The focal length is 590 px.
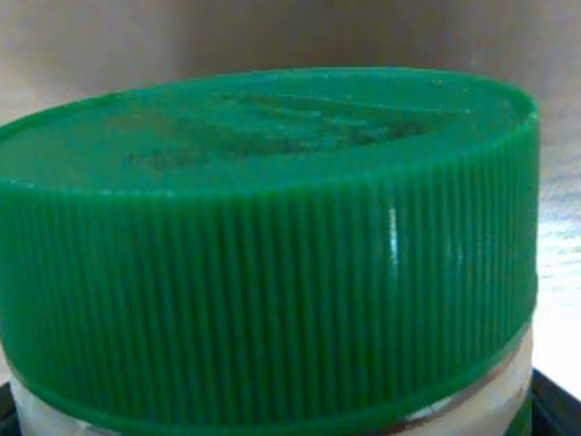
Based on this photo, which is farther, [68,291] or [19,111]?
[19,111]

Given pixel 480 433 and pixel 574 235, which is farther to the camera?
pixel 574 235

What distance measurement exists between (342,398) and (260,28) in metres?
0.092

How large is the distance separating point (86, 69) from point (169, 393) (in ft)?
0.326

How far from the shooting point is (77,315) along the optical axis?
0.207 ft

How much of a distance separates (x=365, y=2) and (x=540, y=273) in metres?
0.074

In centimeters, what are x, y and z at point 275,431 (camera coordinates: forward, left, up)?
(6.3, 0.2, -2.2)

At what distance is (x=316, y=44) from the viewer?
130 mm

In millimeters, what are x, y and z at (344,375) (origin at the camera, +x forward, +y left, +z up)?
(63, -5, -16)

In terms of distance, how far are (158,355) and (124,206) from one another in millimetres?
16

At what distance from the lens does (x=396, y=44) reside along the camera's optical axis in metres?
0.128

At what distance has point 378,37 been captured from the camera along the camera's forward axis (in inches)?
5.05

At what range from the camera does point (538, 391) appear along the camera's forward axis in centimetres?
8.3

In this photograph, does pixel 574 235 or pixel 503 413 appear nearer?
pixel 503 413

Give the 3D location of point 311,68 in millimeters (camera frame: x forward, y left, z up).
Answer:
(132, -5, 34)

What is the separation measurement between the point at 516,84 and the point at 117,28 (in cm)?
9.1

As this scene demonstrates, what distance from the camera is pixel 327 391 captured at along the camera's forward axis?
63 mm

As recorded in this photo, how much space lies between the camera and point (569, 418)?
0.243 feet

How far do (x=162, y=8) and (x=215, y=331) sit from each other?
95 millimetres

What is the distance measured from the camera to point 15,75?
0.140m

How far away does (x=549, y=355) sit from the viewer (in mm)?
147
